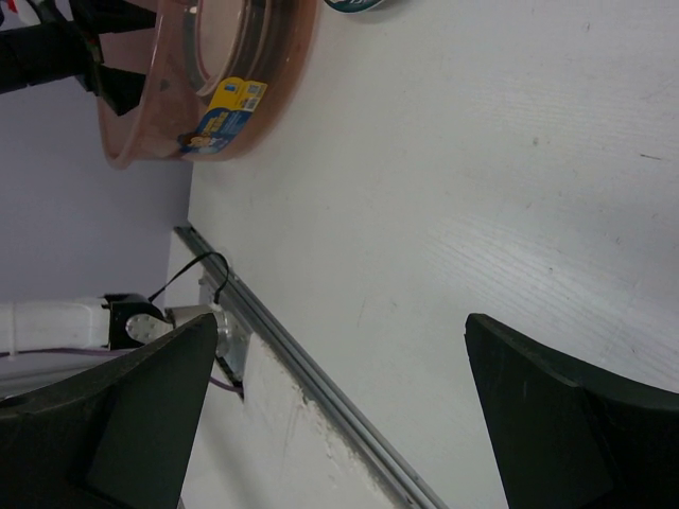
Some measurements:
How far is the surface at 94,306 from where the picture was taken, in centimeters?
51.2 centimeters.
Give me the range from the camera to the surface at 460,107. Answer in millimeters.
291 millimeters.
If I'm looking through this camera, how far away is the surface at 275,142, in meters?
0.505 meters.
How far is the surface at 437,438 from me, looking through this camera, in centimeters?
31.4 centimeters.
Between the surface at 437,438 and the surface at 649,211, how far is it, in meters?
0.210 meters.
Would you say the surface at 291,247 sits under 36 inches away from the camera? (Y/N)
Y.
